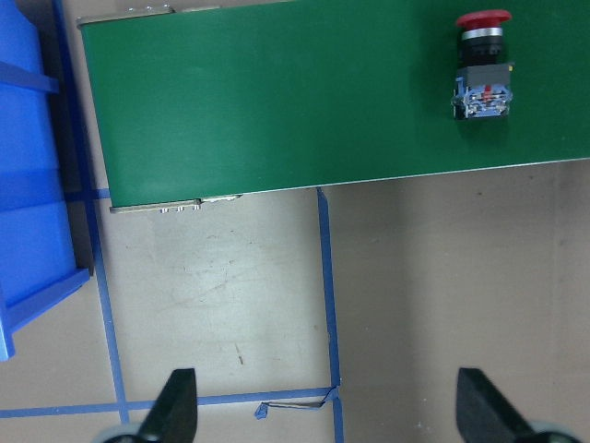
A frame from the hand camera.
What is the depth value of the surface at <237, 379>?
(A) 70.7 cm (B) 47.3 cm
B
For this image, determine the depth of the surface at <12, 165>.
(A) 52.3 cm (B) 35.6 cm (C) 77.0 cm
B
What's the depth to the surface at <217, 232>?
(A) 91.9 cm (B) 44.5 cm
B
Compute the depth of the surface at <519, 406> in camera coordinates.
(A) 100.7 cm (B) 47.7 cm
B
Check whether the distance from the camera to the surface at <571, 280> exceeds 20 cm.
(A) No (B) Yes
B
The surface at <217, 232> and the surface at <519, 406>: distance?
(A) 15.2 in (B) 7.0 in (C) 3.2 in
A
